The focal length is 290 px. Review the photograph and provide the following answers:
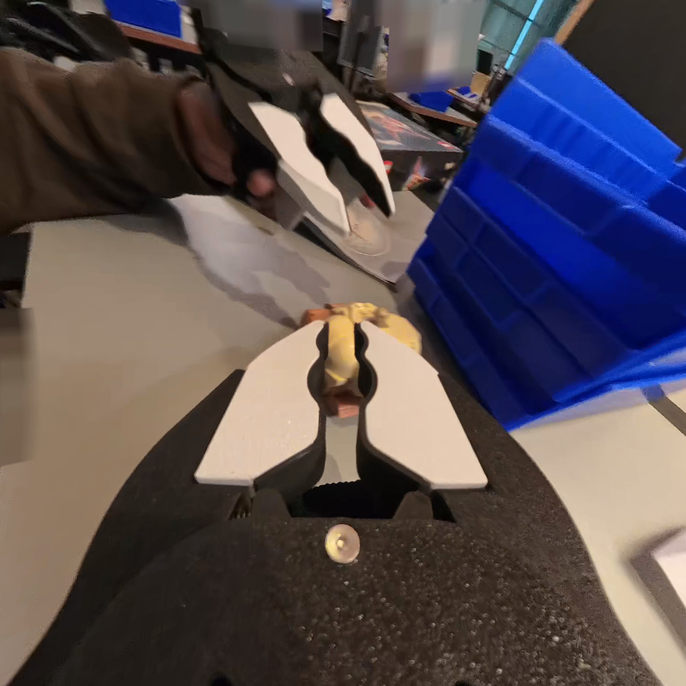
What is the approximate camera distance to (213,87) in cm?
17.6

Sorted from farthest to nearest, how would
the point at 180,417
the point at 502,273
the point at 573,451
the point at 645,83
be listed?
the point at 645,83
the point at 573,451
the point at 502,273
the point at 180,417

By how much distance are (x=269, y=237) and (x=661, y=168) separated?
45.1 cm

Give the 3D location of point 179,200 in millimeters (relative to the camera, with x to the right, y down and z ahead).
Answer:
(-201, -176, 355)

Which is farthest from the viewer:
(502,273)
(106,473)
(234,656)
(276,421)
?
(502,273)

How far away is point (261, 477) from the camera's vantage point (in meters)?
0.064

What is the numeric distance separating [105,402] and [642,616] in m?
0.383

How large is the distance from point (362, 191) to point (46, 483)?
0.273m

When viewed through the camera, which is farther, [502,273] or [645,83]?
[645,83]

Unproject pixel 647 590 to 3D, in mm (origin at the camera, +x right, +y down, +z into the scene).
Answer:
(216, 175, 204)

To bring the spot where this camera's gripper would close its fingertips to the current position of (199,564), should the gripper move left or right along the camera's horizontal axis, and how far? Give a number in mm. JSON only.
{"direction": "left", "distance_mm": 23}

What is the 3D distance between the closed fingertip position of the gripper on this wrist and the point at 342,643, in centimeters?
11.6

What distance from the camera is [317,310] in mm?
241

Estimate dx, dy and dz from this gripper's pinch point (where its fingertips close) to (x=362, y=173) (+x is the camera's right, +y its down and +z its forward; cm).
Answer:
(1.5, -11.3, 6.3)

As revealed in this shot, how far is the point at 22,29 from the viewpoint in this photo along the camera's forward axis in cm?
42.0

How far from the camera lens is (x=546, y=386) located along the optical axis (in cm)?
19.3

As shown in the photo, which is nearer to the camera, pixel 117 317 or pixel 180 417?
pixel 180 417

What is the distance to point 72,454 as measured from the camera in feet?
0.541

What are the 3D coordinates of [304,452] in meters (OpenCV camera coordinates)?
(-0.009, 0.026, 0.069)

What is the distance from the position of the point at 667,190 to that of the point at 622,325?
32.6 cm

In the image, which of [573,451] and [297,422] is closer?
[297,422]

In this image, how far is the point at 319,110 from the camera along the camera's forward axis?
0.197 meters

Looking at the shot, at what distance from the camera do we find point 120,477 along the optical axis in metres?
0.164

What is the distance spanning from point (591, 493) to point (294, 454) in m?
0.301

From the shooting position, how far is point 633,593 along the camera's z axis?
0.200m

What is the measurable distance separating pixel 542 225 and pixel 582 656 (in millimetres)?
224

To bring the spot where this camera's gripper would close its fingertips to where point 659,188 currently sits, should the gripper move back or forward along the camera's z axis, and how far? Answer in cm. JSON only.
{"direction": "forward", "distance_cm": 19.5}
